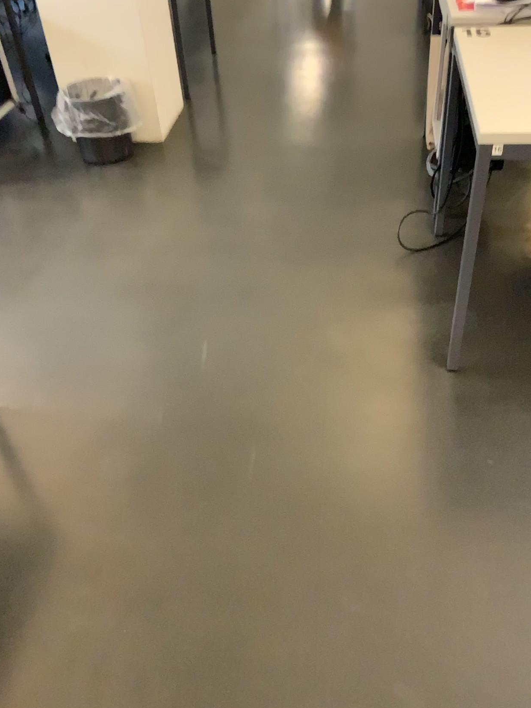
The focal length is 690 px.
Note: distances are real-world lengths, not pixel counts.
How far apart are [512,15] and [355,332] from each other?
1156 mm

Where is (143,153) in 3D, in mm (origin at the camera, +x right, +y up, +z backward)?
(-597, 982, -3369)

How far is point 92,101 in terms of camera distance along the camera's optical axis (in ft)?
10.4

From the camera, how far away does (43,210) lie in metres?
2.97

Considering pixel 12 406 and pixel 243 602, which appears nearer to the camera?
pixel 243 602

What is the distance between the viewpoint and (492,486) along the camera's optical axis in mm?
1695

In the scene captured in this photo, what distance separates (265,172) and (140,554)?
1.98 metres

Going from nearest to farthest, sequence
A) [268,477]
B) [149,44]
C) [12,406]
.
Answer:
[268,477], [12,406], [149,44]

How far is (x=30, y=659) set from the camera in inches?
57.2

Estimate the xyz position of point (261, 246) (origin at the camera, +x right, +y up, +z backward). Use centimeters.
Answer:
(-1, 41, -263)

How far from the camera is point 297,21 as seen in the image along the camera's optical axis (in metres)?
4.83

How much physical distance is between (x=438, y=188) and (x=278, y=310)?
2.63 feet

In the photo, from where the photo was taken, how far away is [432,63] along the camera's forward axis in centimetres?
239

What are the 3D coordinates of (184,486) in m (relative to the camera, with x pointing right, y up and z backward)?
(-0.21, -0.34, -1.78)

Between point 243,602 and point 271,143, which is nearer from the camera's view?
point 243,602

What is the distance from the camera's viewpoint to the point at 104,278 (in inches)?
100

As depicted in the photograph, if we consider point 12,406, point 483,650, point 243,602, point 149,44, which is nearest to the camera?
point 483,650

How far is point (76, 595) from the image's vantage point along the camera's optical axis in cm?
155

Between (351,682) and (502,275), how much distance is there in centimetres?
151

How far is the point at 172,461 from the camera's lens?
1845mm

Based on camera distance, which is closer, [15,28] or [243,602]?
[243,602]

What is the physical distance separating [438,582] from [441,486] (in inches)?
10.7

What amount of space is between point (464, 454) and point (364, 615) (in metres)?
0.53
